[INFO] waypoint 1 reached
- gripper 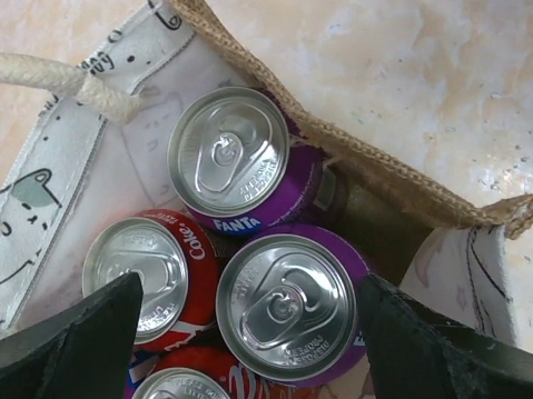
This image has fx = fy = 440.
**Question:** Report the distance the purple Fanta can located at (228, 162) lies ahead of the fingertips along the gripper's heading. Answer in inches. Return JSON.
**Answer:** {"result_in": 2}

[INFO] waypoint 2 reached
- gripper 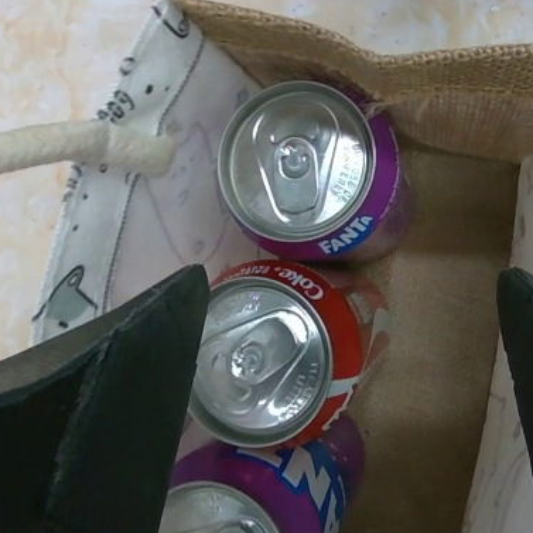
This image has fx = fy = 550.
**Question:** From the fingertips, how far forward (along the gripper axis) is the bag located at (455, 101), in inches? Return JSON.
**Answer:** {"result_in": 2}

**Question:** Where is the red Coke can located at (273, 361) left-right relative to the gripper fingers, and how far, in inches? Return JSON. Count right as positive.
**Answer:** {"right_in": -1}

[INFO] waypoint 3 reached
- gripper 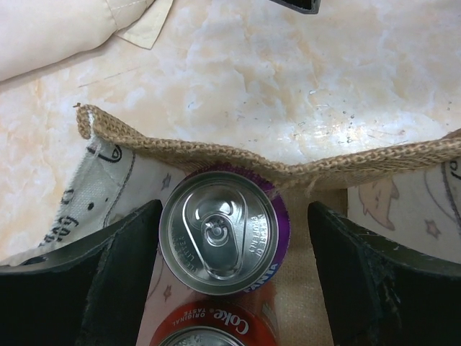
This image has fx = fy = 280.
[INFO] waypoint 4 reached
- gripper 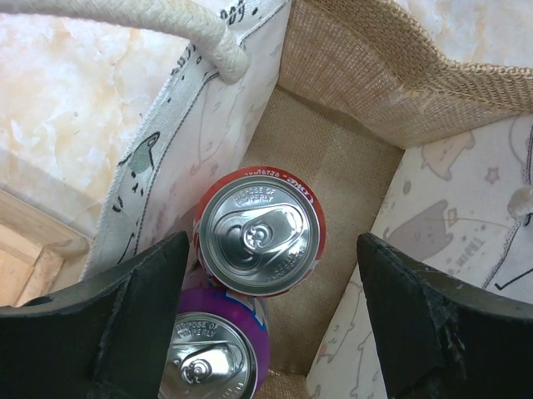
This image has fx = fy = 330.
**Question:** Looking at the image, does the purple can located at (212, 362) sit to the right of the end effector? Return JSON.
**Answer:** {"result": false}

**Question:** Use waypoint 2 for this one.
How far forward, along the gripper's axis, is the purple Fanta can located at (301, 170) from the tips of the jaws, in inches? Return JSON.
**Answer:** {"result_in": 2}

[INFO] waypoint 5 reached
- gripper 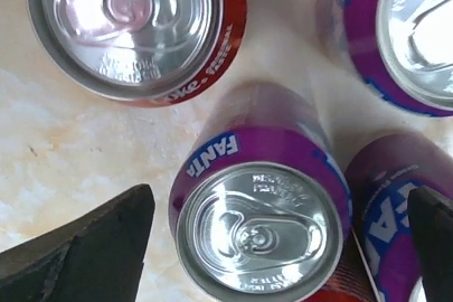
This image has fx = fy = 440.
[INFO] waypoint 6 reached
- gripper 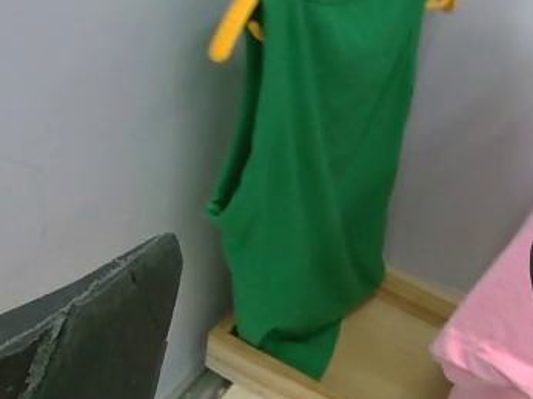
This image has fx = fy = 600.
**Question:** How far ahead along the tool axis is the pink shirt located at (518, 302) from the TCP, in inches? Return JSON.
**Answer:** {"result_in": 3}

